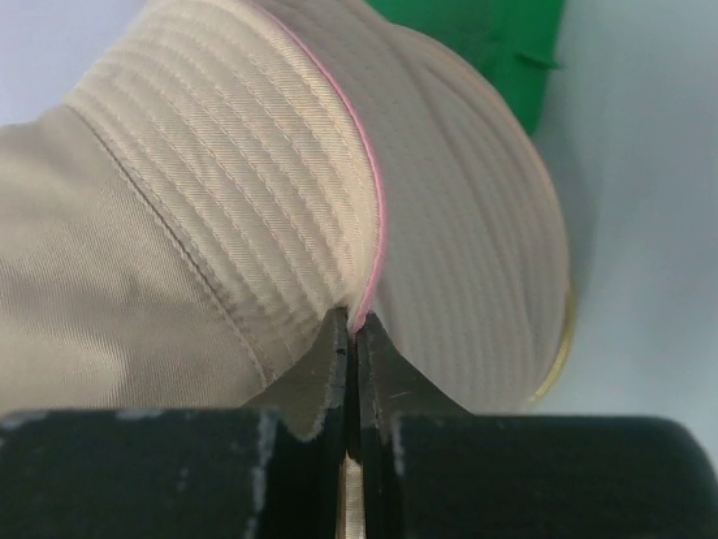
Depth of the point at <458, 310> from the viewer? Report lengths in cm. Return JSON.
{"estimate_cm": 15.9}
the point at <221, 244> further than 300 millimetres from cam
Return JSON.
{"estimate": false}
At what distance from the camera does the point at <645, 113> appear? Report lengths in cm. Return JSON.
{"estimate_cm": 22.8}
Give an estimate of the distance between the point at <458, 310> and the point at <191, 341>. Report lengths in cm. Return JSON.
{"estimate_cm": 7.9}
